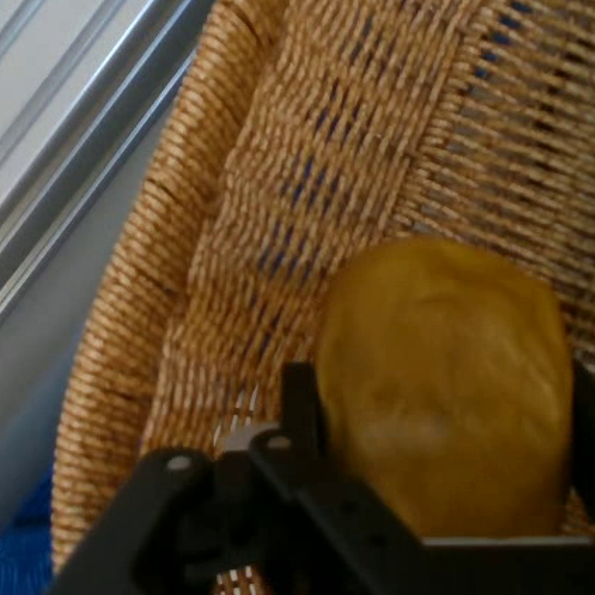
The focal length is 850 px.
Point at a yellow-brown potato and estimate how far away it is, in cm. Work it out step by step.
Pixel: (442, 376)
Edges: (318, 386), (573, 386)
Span in pixels = 573 − 318 = 255 px
Physical span ≈ 4.7 cm
Depth = focal length × physical span / span in pixels = 850 × 4.7 / 255 = 15.7 cm
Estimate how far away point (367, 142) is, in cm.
23.5
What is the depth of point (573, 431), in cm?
15.7
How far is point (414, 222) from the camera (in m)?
0.238
